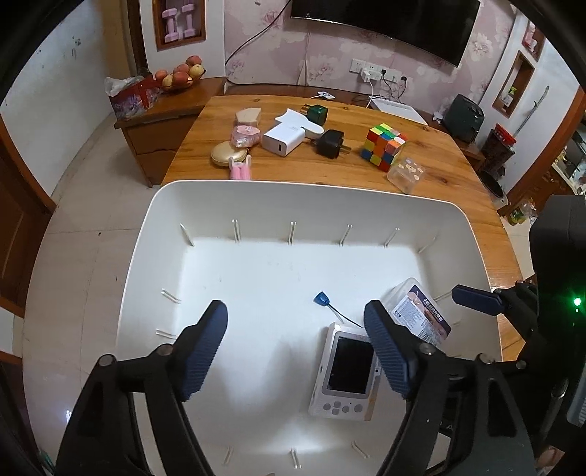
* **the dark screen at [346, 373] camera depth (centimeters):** 16.6
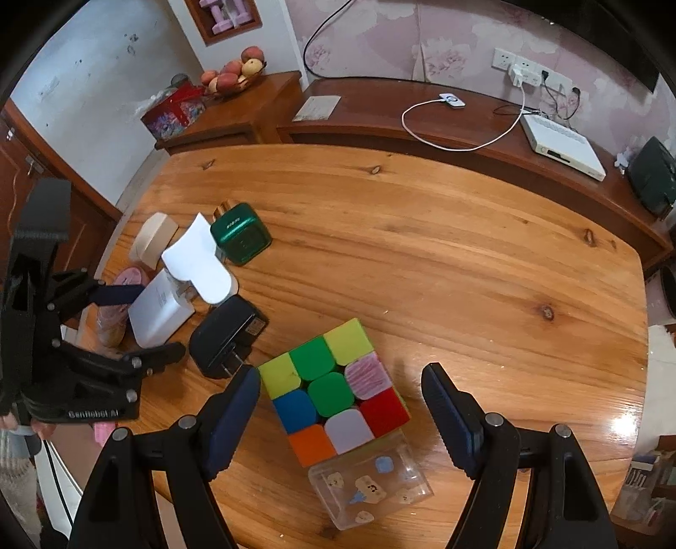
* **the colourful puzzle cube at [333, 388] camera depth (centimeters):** 10.9
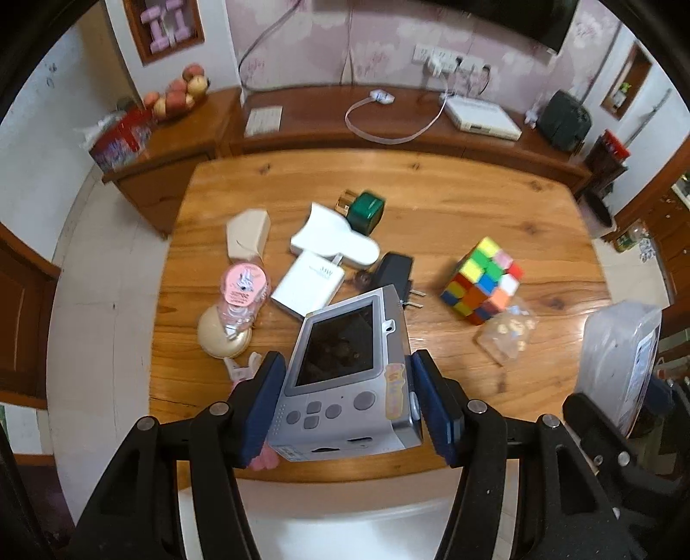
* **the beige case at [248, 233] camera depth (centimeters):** 24.9
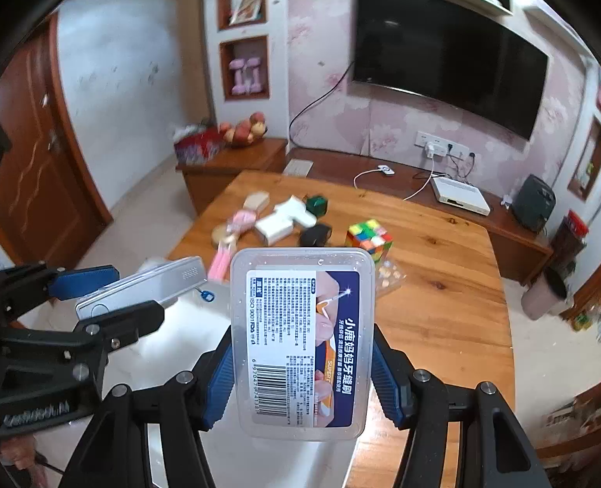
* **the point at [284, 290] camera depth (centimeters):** 9.1
